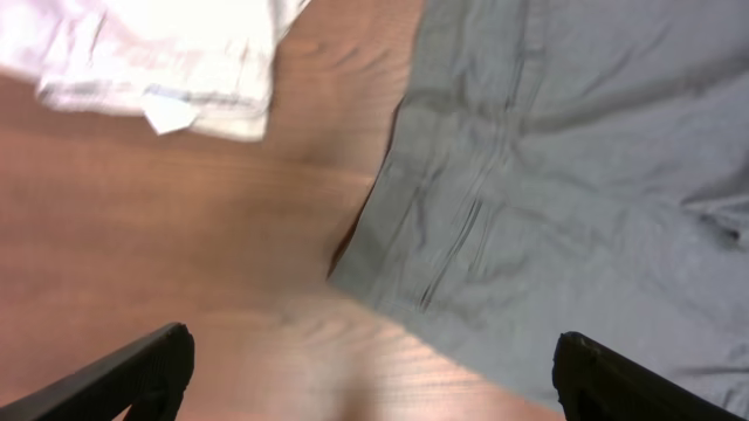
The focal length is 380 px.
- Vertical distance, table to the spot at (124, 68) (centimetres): 4.8
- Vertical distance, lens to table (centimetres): 38.9
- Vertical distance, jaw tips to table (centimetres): 29.9
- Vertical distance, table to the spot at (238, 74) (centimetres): 6.2
